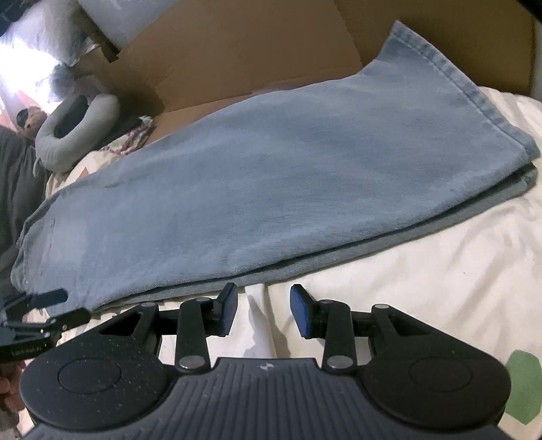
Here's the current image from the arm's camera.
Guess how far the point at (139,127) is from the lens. About 53.7 cm.
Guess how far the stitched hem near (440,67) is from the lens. About 16.7 cm.
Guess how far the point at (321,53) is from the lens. About 26.8 cm.
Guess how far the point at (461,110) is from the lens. About 15.4 cm.
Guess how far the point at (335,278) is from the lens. About 17.7 cm.
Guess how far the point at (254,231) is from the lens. About 20.8 cm.
